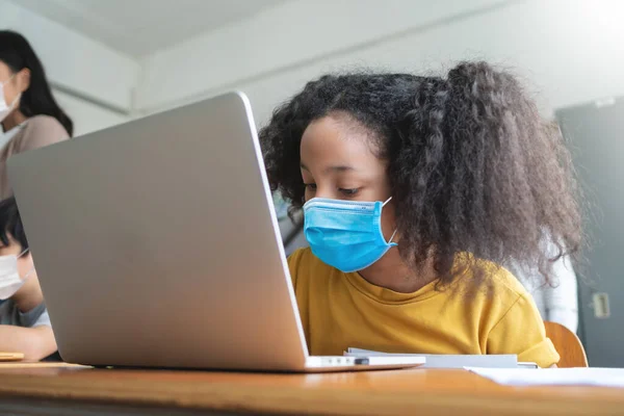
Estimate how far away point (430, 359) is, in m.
0.708
